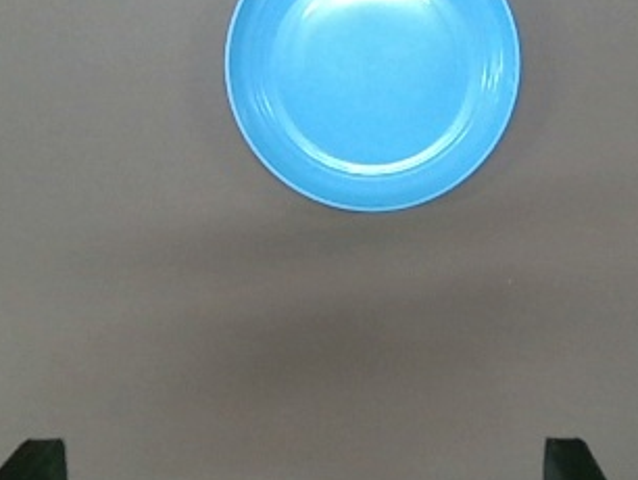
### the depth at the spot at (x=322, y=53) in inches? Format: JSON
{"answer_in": 21.6}

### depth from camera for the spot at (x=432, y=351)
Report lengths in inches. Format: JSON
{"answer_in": 23.8}

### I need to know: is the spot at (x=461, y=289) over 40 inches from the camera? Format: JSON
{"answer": false}

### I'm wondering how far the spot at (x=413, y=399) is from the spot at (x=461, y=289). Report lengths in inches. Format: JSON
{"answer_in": 3.6}

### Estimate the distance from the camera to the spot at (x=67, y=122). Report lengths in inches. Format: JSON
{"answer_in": 22.6}

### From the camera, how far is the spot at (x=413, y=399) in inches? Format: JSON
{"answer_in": 24.2}

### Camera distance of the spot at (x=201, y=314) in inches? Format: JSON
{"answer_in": 23.8}

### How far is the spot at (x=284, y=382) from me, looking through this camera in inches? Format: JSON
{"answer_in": 24.3}

